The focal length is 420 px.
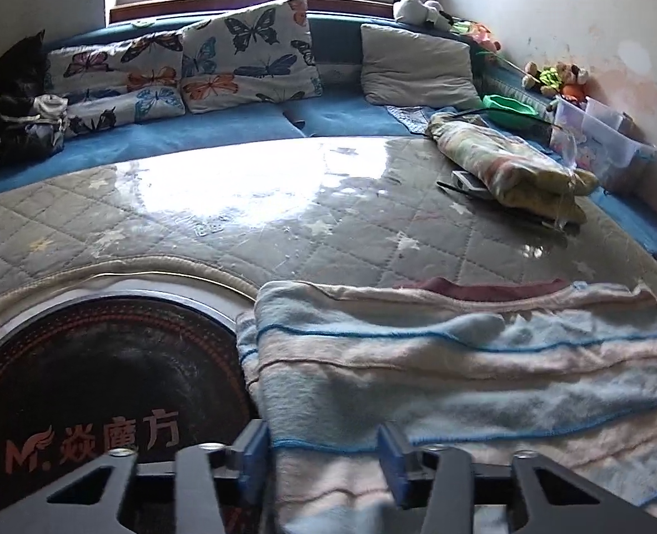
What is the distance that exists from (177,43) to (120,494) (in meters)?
1.780

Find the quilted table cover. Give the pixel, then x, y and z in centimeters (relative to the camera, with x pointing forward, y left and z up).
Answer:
(209, 228), at (33.5, 9.8, 3.4)

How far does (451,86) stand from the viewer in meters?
1.801

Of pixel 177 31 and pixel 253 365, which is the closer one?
pixel 253 365

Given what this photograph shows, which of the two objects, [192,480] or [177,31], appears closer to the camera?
[192,480]

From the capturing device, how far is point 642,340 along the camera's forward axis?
0.263 meters

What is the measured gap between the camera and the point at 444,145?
0.504 meters

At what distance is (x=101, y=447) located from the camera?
18.3 cm

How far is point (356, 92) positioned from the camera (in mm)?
1818

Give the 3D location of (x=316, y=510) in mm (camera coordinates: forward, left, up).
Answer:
(140, 4, -93)

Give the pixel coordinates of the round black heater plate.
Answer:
[87, 383]

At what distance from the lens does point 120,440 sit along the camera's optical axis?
0.188m

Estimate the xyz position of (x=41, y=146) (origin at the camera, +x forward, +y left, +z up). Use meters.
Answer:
(1.091, 0.930, 0.437)

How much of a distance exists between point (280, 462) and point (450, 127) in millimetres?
480

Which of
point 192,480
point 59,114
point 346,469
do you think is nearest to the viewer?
point 192,480

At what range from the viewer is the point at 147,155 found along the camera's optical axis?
44.61 inches

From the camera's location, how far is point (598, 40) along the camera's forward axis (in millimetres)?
1445

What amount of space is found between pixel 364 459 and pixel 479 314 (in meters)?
0.135

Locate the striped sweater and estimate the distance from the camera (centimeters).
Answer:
(488, 373), 22.4 centimeters
